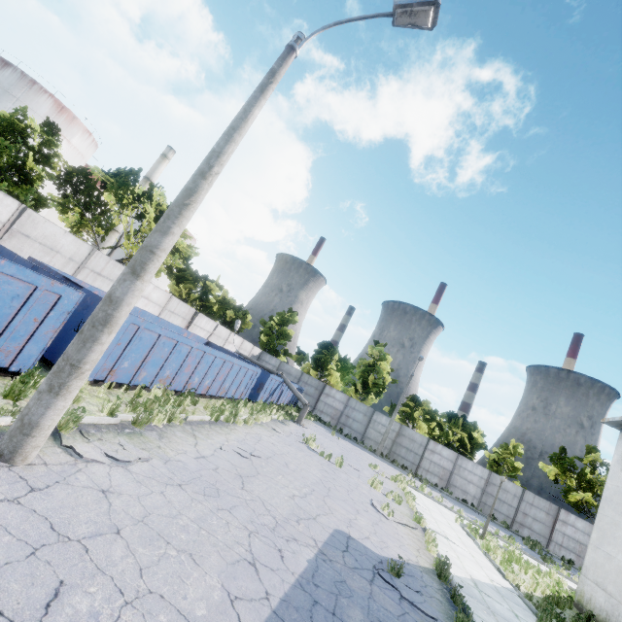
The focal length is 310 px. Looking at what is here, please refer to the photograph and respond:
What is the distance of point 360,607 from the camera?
211 inches

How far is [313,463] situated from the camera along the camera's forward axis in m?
13.7

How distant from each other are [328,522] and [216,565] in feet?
14.7

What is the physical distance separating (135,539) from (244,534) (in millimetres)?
2118

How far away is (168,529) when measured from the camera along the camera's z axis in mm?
4785

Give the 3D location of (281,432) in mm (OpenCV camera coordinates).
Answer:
(-1553, 6391, 16297)

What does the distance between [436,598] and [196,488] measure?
20.2 feet

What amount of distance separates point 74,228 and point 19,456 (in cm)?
1885

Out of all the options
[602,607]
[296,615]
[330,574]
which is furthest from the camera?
[602,607]

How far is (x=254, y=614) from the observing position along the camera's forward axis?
4059mm

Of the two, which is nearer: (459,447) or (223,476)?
(223,476)

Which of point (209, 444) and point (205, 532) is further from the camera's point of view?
point (209, 444)

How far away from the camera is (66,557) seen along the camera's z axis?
3.48 meters

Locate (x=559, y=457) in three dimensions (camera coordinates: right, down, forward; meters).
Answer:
(25.55, 15.05, 32.00)

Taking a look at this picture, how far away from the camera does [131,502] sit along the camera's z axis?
493cm

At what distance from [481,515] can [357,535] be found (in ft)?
81.4

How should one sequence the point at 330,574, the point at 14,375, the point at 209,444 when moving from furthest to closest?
1. the point at 209,444
2. the point at 14,375
3. the point at 330,574

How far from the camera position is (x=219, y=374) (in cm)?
1483

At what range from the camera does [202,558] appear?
15.0ft

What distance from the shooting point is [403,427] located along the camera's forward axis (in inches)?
1243

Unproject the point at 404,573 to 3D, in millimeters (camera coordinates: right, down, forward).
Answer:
(2265, 6350, 7512)

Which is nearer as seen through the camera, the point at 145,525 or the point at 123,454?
the point at 145,525

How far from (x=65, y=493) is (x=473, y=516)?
2820cm
